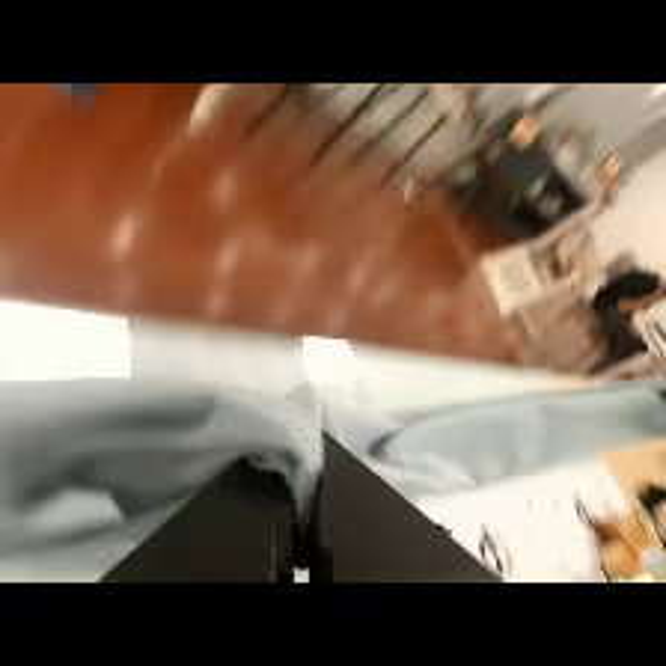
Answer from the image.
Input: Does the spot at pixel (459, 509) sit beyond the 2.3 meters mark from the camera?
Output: No
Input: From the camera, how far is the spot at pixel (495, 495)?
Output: 1.3 meters
